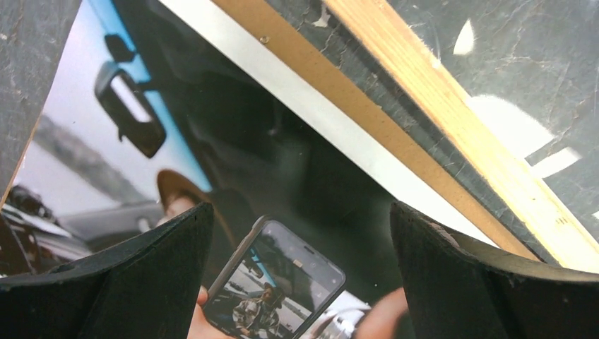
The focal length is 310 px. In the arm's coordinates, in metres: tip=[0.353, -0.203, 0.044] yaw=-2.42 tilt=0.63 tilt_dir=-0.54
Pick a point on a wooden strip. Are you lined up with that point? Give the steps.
Wooden strip: at (369, 17)
Going straight down, the gripper lands at: (311, 188)
Offset right in the image ≈ 0.029 m
Offset up in the image ≈ 0.085 m
Image right, in the arm's axes = (cos(yaw), sin(yaw)) = (cos(-2.42), sin(-2.42)) = (-0.751, -0.661)
Image up, in the arm's axes = (-sin(yaw), cos(yaw)) = (0.661, -0.751)
Move = offset right · image right + offset up · image up = 0.029 · (-0.751, -0.661) + 0.085 · (0.661, -0.751) = (0.034, -0.083) m
New position = tip + move = (0.353, -0.203) + (0.034, -0.083) = (0.387, -0.286) m
Length of the move = √(0.034² + (-0.083)²) = 0.090 m
Lined up (within 0.02 m)? 0.090 ≥ 0.02, so no
